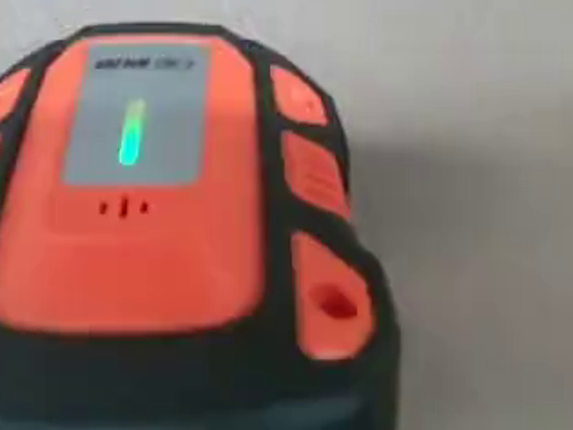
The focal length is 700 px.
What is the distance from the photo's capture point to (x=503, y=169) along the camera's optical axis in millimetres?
175

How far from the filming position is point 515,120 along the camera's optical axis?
6.82 inches

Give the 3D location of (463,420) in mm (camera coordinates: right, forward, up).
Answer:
(45, 187, -53)

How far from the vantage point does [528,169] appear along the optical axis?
0.578 ft

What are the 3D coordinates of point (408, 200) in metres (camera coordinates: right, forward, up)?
(0.029, 0.173, 0.004)

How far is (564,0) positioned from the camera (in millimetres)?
169

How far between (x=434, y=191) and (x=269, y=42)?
0.175 feet

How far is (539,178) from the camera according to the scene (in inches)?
6.96

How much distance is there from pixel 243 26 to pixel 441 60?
4.7 cm

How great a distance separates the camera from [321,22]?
16.2 centimetres

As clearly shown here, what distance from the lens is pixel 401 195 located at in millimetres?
173

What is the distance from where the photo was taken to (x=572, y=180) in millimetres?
178

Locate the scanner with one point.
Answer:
(122, 309)

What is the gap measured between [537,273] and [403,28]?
69 millimetres

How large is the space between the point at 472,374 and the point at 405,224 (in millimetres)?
44
